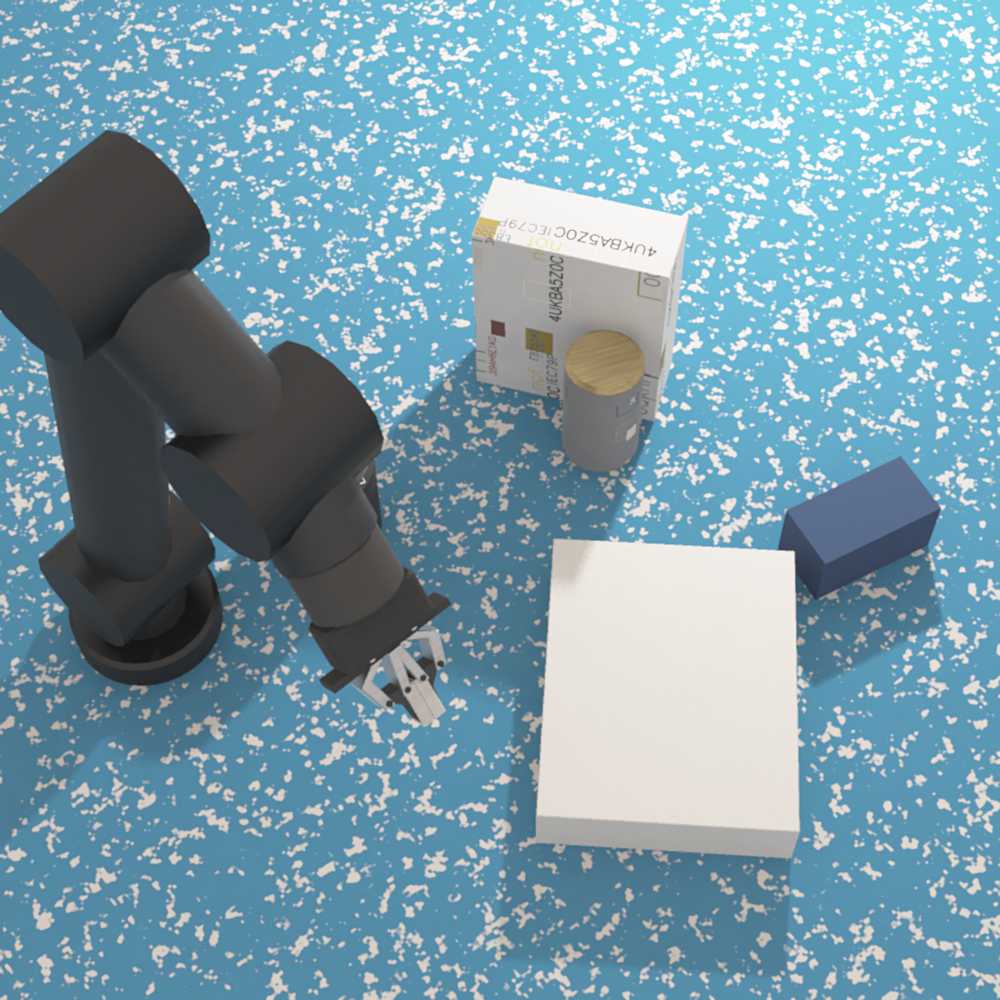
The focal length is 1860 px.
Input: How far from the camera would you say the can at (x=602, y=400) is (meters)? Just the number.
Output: 1.52
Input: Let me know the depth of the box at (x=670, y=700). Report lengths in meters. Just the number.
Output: 1.43
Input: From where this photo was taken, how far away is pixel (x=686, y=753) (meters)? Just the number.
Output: 1.41
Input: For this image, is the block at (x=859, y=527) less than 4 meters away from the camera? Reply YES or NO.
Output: YES
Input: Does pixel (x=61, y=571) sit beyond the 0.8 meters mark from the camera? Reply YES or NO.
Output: YES
